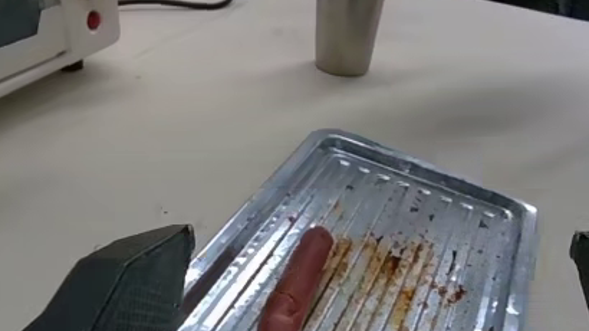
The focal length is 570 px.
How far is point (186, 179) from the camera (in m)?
0.329
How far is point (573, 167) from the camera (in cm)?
39.9
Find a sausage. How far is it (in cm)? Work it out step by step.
Pixel: (289, 305)
Endpoints: (263, 306), (303, 321)
Apparent size = √((303 - 263)² + (321 - 306)²) = 43 px
Real size ≈ 1.8 cm
Distance = focal length × real size / apparent size = 570 × 1.8 / 43 = 23.9 cm
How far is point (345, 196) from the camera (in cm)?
32.3
